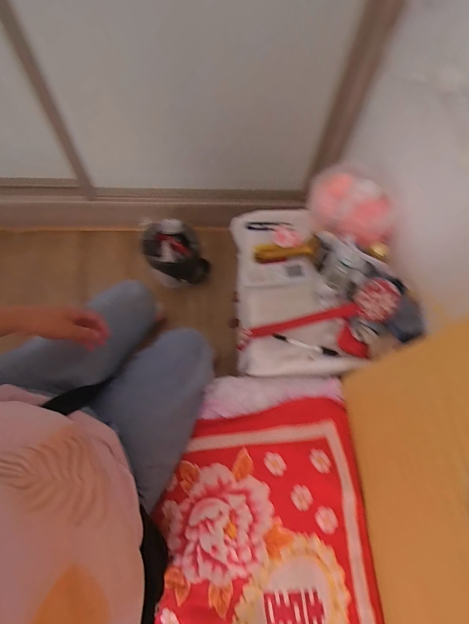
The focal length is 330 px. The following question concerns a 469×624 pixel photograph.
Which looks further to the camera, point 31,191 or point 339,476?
point 31,191

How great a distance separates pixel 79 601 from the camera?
0.222m

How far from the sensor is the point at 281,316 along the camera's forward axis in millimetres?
717

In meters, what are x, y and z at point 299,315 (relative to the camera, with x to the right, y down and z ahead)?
(0.142, 0.007, 0.722)

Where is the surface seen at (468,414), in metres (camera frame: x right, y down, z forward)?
(0.262, 0.115, 0.368)

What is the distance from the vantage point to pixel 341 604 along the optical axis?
0.517 metres

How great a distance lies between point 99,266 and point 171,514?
1.076m

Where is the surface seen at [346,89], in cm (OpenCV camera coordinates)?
(31.3, -62.4, 91.8)

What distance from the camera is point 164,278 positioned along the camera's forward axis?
1.208 metres

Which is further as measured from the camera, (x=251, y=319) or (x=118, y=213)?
(x=118, y=213)

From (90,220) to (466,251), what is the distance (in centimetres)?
119.3

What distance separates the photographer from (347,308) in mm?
672

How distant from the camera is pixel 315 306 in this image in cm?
73.2

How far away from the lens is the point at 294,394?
27.59 inches

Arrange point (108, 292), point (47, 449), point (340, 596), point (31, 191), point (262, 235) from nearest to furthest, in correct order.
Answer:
point (47, 449) → point (340, 596) → point (108, 292) → point (262, 235) → point (31, 191)

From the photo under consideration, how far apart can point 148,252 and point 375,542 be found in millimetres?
1053

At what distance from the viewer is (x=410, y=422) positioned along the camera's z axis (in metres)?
0.476

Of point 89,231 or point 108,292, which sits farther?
point 89,231

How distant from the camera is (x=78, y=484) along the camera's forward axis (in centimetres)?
26.7

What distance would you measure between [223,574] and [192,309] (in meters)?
0.935

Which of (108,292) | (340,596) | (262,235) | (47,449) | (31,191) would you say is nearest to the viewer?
(47,449)

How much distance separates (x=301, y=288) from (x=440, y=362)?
387mm

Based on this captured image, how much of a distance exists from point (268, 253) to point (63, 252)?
3.118 feet
